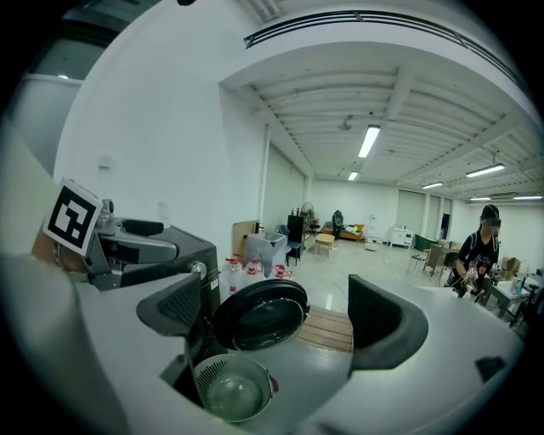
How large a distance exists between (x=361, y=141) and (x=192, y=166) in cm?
322.2

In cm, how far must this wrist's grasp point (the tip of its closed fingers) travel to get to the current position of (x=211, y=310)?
53.4

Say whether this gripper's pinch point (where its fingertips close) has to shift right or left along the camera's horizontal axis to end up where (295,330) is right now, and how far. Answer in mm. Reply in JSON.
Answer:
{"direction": "right", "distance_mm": 127}

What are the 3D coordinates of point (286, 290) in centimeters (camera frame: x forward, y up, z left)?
(49.2, -31.7, -6.4)

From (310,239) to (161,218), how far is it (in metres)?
4.810

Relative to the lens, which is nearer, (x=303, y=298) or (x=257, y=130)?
(x=303, y=298)

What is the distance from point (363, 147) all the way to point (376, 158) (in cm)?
139.3

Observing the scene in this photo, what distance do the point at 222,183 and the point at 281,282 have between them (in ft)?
4.237

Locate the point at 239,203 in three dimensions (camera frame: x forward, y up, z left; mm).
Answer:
(1740, 160, 451)

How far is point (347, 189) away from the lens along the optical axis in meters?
5.061

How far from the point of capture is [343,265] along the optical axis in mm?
2735

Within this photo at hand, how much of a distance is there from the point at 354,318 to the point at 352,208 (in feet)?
19.736

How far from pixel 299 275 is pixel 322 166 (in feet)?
12.820

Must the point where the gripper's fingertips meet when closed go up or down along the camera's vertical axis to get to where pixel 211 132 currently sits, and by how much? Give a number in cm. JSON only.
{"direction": "up", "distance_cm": 93.5}

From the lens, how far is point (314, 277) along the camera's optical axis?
221.6cm

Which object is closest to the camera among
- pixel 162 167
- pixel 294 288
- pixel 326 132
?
pixel 294 288

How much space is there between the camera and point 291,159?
12.225 ft

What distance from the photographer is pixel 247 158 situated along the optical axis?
69.43 inches

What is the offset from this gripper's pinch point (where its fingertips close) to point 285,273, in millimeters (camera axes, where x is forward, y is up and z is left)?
(996, -479, -130)

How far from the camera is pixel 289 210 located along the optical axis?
407.8 cm

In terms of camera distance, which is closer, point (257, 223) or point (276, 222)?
point (257, 223)

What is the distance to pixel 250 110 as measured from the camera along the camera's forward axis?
1.596 metres

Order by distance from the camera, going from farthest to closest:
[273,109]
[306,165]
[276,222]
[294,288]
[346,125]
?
[306,165]
[276,222]
[273,109]
[346,125]
[294,288]

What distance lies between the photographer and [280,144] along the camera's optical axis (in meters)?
2.767

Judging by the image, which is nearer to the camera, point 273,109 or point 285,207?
point 273,109

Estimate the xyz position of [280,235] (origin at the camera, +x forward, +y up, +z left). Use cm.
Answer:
(201.8, -33.3, -14.7)

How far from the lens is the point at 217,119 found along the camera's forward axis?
116.2cm
